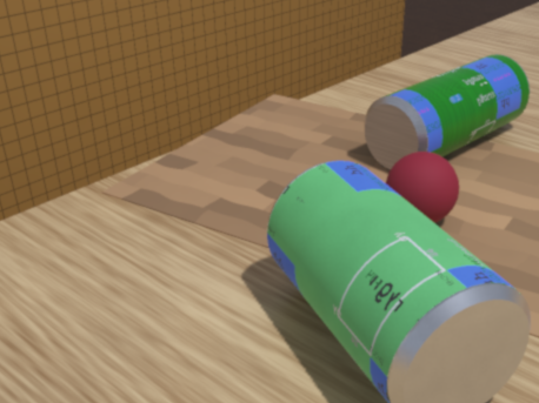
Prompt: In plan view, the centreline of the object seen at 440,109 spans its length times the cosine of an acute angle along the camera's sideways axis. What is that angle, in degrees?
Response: 42

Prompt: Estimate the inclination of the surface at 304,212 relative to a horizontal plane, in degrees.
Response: 46

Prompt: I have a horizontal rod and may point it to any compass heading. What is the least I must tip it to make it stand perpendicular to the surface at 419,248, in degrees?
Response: 85

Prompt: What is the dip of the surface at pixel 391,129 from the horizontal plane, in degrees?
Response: 90

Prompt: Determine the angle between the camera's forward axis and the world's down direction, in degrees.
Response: 61

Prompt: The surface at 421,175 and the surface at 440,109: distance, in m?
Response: 0.08

